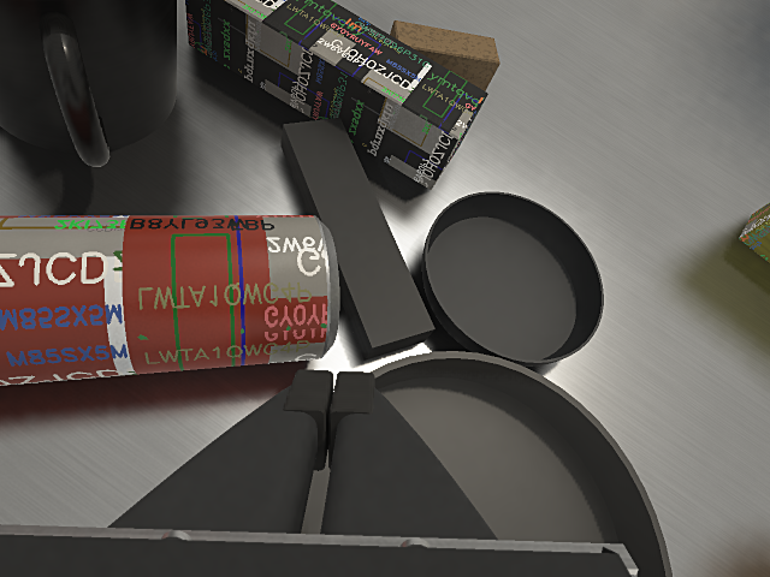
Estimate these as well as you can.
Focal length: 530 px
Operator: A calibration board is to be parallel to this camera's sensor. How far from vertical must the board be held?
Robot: 59 deg
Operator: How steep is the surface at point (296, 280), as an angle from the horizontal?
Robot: 21 deg
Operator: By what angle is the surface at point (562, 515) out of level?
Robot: 0 deg
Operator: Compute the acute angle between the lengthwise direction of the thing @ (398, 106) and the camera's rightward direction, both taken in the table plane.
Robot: 28 deg
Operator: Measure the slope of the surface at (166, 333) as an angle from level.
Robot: 53 deg
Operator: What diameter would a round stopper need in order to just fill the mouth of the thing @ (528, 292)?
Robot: 3.3 in
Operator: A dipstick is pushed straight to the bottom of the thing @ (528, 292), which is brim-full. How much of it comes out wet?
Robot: 0.6 in
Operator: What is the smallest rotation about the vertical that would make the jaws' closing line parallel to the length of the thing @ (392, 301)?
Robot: 66 deg
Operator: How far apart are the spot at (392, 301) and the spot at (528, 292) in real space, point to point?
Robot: 2.9 in
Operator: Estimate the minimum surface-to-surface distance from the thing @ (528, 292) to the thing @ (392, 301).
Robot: 0.2 in
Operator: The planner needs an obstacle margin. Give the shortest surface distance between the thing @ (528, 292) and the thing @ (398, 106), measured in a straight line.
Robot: 0.7 in
